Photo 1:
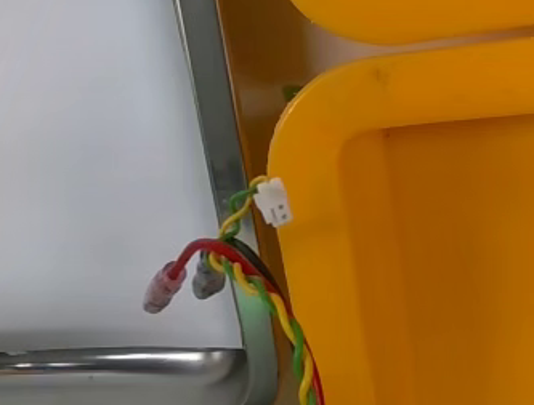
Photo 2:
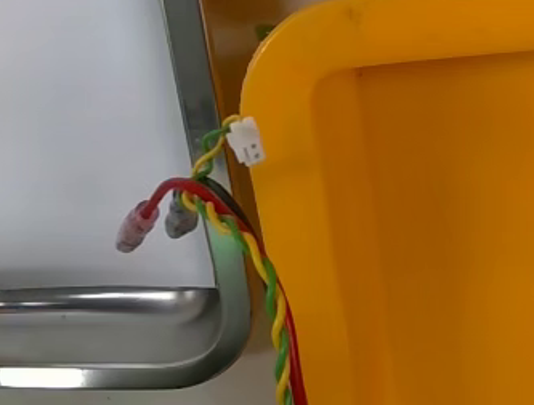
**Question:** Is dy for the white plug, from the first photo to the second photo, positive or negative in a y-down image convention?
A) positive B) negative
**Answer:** B

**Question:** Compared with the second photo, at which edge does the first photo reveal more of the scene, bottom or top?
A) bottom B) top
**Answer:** B

